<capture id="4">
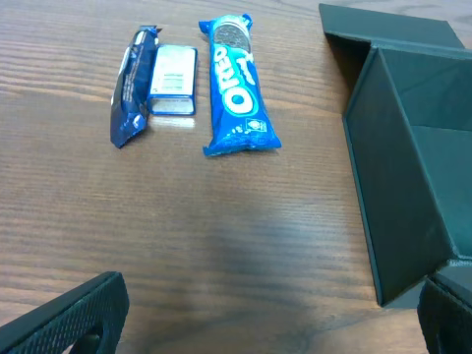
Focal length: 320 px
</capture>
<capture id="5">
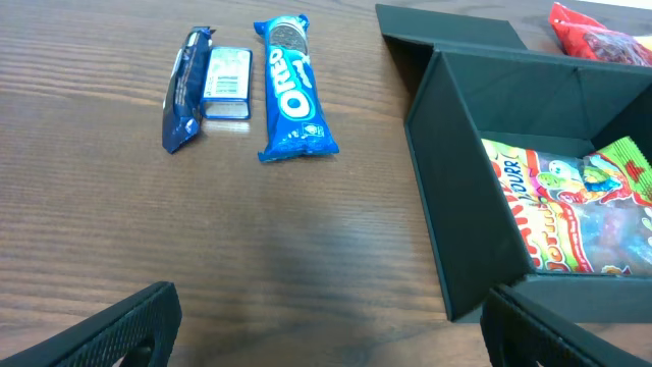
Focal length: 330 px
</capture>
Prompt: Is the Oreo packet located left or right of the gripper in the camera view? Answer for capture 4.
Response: left

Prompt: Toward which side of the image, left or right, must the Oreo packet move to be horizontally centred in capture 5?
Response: right

